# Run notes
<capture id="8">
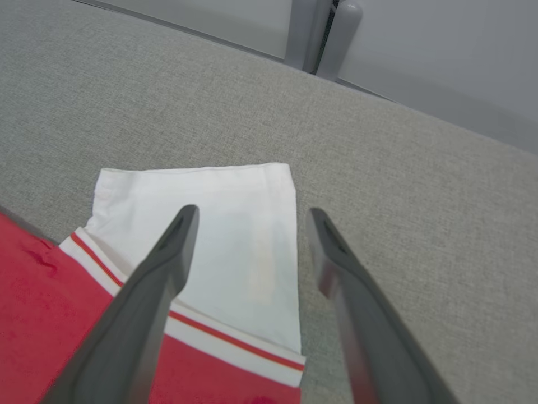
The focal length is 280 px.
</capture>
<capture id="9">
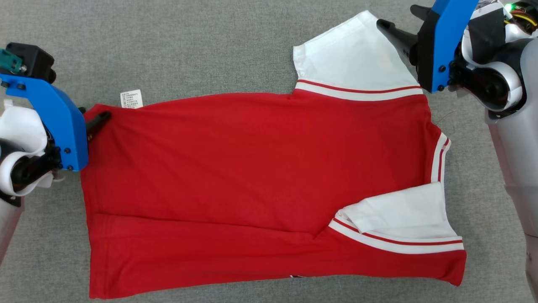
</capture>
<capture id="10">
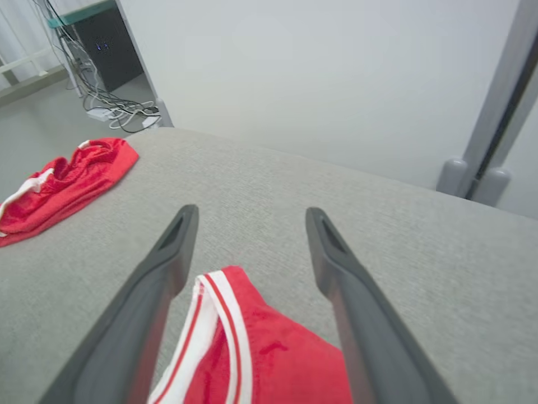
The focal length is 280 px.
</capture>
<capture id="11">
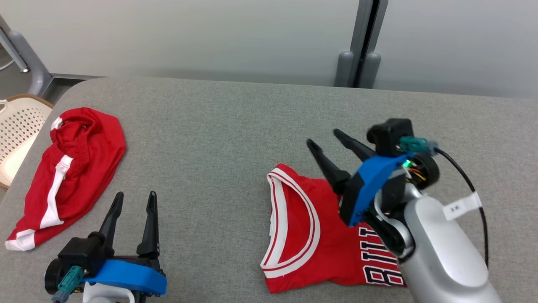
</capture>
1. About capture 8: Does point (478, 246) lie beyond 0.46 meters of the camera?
no
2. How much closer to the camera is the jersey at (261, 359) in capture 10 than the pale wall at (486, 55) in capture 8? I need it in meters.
0.201 meters
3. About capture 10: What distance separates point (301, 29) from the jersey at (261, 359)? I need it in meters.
0.597 meters
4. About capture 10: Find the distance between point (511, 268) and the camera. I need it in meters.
0.244 meters
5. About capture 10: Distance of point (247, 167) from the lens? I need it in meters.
0.413 meters
